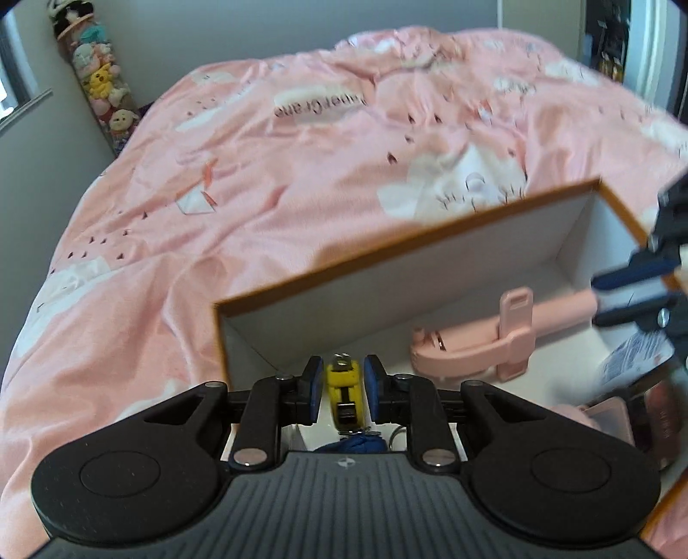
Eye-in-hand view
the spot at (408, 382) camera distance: 10.4 cm
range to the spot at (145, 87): 141.2 cm
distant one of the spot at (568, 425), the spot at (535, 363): the spot at (535, 363)
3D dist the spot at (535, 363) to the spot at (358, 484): 23.5 cm
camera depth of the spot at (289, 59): 83.3 cm
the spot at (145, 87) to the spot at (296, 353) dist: 211.5 cm
